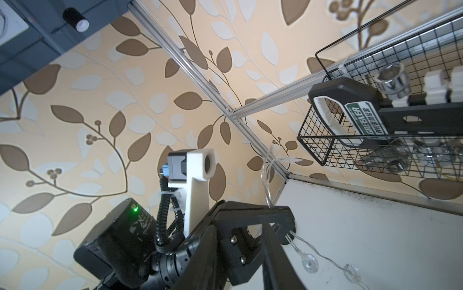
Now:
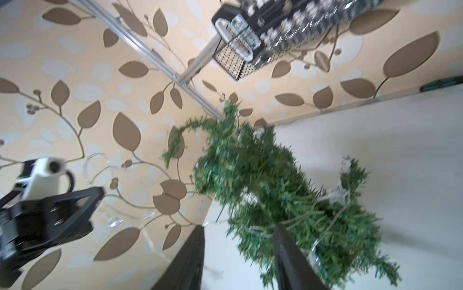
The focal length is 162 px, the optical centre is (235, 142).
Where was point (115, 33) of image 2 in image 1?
[177, 63]
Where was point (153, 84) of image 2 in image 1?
[204, 116]
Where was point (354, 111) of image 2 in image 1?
out of view
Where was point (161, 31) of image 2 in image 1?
[223, 67]
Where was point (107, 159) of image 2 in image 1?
[147, 196]
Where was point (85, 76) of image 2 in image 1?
[142, 107]
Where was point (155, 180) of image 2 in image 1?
hidden
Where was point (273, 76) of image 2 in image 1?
hidden
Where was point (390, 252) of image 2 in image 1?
out of view
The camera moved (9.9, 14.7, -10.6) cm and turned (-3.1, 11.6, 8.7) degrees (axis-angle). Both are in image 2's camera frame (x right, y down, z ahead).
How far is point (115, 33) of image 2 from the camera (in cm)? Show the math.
Match in image 1: (177, 63)
Lens distortion: small, but non-square pixels can throw off triangulation
Estimated depth ≈ 69.5 cm
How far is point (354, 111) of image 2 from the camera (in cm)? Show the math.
Match in image 1: out of view, so can't triangulate
Estimated depth ≈ 50.9 cm
